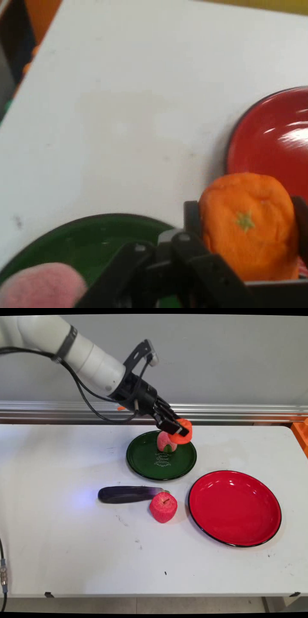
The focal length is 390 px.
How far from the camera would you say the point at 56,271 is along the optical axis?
0.311 m

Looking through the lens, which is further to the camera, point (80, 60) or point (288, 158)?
point (80, 60)

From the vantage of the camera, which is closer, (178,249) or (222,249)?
(178,249)

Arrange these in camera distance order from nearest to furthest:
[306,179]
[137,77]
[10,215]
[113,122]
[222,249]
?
[222,249]
[10,215]
[306,179]
[113,122]
[137,77]

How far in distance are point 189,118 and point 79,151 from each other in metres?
0.137

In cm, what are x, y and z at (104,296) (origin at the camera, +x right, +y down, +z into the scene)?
(-1.3, 3.9, 10.7)

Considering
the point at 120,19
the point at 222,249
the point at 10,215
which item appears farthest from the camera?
the point at 120,19

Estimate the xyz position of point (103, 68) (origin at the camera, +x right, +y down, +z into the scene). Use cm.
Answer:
(-6.6, -11.2, 51.2)

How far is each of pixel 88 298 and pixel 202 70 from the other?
1.463 ft

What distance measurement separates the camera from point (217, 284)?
10.1 cm

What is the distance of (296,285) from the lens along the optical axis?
11.0 centimetres

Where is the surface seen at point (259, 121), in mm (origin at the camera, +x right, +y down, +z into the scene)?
(121, -38, 445)

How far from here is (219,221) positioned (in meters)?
0.159

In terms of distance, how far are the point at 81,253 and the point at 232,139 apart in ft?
0.639

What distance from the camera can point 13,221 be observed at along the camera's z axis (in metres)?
0.391

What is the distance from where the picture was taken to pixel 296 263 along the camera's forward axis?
0.512 feet

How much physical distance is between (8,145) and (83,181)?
95 mm

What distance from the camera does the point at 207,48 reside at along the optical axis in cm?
54.2

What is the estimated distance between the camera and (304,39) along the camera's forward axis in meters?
0.563

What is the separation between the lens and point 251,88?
1.654ft

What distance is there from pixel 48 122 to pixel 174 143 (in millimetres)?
149

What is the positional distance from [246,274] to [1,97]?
767mm

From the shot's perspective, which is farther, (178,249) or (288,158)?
(288,158)
